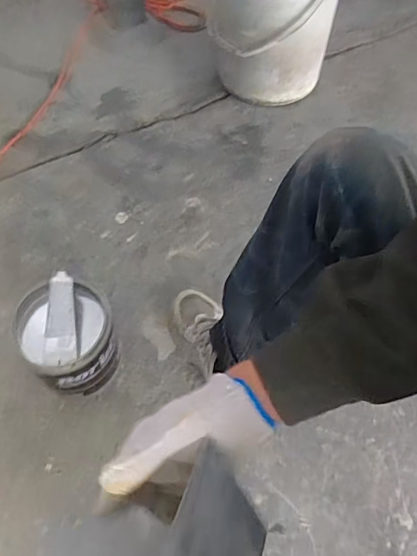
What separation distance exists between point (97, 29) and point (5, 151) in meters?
0.510

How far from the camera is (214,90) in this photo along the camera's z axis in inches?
48.03

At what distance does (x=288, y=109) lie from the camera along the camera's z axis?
1200mm

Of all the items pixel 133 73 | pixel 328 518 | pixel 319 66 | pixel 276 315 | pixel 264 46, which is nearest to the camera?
pixel 276 315

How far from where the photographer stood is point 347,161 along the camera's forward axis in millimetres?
480

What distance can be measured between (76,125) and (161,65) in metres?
0.362

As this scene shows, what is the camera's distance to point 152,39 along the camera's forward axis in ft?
4.425

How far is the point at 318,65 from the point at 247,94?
0.190 meters

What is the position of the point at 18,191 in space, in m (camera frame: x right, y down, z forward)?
(-0.421, -0.194, 1.010)

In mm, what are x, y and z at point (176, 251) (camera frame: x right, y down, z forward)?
(-68, -58, 968)

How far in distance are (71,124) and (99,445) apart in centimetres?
76.2

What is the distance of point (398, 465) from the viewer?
0.793m

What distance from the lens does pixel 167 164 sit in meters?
1.087

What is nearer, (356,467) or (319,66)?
(356,467)

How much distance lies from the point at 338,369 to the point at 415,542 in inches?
19.91

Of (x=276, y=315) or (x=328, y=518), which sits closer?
(x=276, y=315)

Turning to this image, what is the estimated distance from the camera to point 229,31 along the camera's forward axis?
40.67 inches

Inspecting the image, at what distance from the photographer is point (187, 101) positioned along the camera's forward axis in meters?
1.203

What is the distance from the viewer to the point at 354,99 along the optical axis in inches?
48.70

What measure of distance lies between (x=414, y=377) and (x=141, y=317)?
561 mm

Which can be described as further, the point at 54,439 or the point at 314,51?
the point at 314,51

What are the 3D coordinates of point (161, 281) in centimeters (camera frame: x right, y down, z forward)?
(-9.4, 0.4, 92.5)

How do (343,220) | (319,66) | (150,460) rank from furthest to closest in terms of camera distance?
(319,66) → (343,220) → (150,460)
